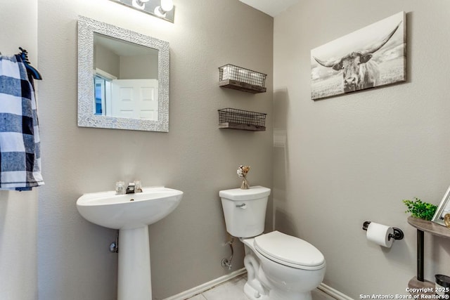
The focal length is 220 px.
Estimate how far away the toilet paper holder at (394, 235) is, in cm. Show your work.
Edges: (362, 226), (404, 236)
Actual size ≈ 25.7 cm
Size in pixels = √((404 − 362)² + (236 − 226)²) = 43 px
Depth = focal length × actual size / size in pixels = 220 × 25.7 / 43 = 131.5 cm
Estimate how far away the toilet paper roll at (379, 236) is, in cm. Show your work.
Edges: (366, 231), (393, 239)
Actual size ≈ 17.4 cm
Size in pixels = √((393 − 366)² + (239 − 231)²) = 28 px
Depth = focal length × actual size / size in pixels = 220 × 17.4 / 28 = 136.7 cm
